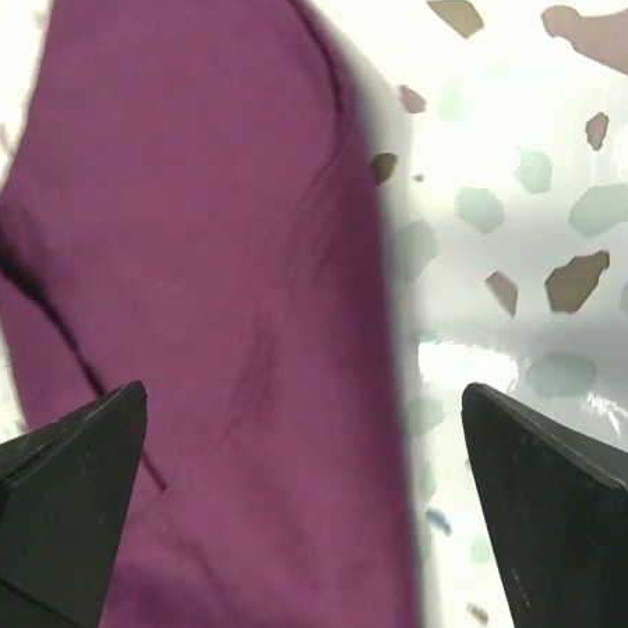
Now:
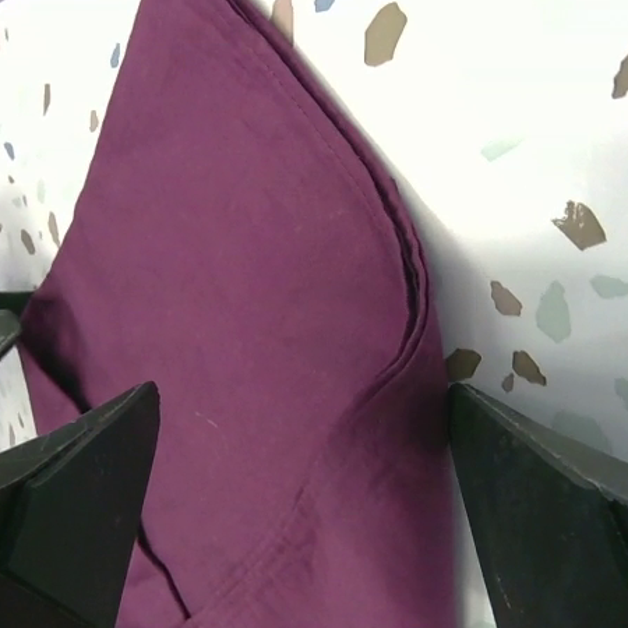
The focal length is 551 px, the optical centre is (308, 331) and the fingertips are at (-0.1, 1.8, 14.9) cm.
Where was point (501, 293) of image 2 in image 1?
[410, 95]
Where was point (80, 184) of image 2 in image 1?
[28, 87]
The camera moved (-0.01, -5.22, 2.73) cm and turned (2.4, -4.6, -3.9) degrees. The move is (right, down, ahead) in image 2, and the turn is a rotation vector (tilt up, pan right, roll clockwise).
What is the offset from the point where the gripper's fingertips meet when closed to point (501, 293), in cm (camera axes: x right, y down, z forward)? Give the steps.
In image 1: (410, 95)
Lens distortion: small
Without the rotation = (410, 95) rotated by (-2.4, 4.6, 3.9) degrees = (470, 127)
Shift in y = 127 - 293 = -166 px
Pixels from centre = 127 - 331 = -204 px
Depth = (focal length × move down - pixels from centre × move ahead) / shift = (551 × (-5.22) - (-204) × 2.73) / (-166) = (-2876.22 - (-556.92)) / (-166) = -2319.3 / (-166) = 14.0 cm
Right of the camera = (x - centre x) × depth / focal length = (501 - 308) × 14.0 / 551 = 4.9 cm
Down from the camera = (y - centre y) × depth / focal length = (293 - 331) × 14.0 / 551 = -1.0 cm
From the fingertips = (right, down, depth) - fingertips = (4.9, -1.0, 14.0) - (-0.1, 1.8, 14.9) = (5.0, -2.8, -0.9) cm
Between the fingers? no
